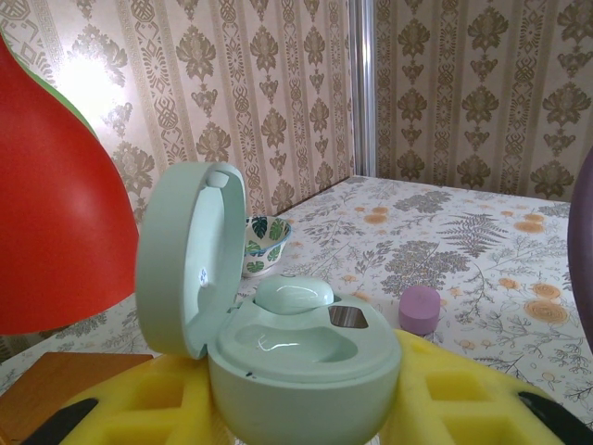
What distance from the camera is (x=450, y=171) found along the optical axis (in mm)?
796

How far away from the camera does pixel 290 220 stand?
2.206 ft

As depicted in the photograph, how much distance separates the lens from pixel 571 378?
0.999 ft

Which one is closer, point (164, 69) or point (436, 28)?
point (164, 69)

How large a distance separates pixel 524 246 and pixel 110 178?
53.1cm

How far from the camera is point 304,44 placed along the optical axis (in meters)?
0.693

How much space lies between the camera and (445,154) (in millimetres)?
791

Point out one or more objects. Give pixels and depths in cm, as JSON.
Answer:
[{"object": "mint charging case", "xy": [306, 371], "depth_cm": 5.8}]

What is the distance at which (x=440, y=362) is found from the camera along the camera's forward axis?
0.071 metres

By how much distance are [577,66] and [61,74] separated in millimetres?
765

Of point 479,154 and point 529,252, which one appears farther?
point 479,154

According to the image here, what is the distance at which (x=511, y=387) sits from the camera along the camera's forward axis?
6.2 centimetres

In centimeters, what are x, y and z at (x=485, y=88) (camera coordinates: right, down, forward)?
(36.2, -26.1, 69.5)

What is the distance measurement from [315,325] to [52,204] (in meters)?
0.135

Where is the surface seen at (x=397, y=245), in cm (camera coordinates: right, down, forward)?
(14.7, 3.3, 54.7)

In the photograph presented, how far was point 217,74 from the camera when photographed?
558 mm

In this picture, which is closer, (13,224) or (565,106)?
(13,224)

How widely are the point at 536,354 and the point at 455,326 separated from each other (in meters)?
0.073
